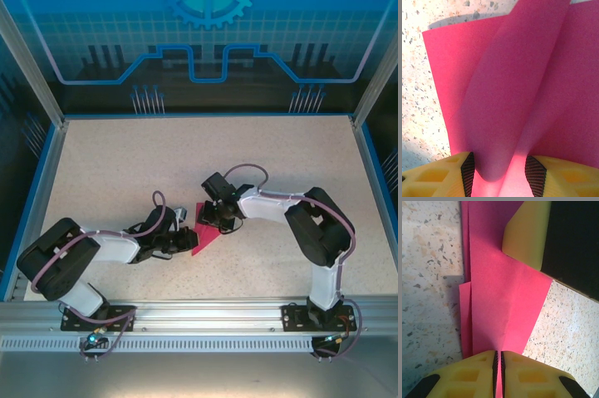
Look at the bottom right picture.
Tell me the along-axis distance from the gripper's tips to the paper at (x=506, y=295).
2.7 centimeters in the pointing direction.
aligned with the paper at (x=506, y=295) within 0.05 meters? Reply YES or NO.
YES
